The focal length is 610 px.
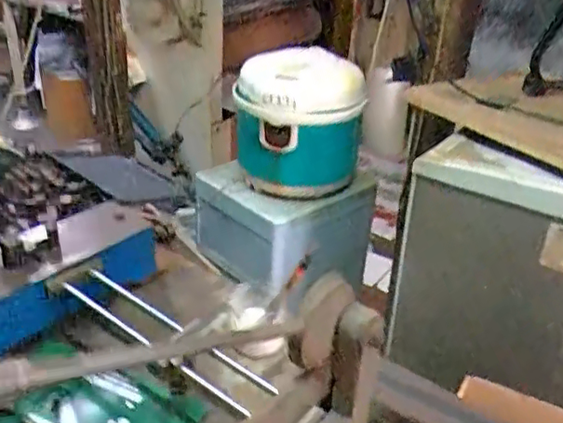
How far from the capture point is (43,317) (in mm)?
890

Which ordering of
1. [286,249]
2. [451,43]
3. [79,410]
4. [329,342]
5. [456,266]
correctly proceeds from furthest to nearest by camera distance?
1. [286,249]
2. [451,43]
3. [456,266]
4. [79,410]
5. [329,342]

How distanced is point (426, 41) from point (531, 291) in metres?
0.53

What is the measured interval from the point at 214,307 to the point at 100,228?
0.24 m

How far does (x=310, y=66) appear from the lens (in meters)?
1.19

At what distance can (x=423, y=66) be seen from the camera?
120.5 cm

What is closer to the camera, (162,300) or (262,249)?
(162,300)

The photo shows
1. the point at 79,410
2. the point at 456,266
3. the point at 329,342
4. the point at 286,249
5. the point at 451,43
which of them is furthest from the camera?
the point at 286,249

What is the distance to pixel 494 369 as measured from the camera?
1012mm

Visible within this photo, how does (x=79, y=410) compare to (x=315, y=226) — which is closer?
(x=79, y=410)

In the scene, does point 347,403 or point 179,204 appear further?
point 179,204

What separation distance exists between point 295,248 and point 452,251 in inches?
15.66

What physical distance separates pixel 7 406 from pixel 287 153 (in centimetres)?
65.8

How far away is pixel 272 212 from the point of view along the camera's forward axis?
125.2 cm

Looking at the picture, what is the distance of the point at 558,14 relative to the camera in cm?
107.9

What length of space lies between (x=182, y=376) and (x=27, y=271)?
10.67 inches

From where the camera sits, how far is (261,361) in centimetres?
94.9

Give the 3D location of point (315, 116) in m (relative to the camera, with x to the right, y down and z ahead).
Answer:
(0.067, -0.183, 1.173)

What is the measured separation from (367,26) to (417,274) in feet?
1.73

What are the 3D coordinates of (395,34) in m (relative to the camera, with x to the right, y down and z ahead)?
(0.246, -0.384, 1.304)

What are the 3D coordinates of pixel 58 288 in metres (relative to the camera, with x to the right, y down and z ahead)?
(-0.324, 0.112, 0.893)

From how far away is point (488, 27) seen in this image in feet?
3.72

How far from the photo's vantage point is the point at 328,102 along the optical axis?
1.32 m
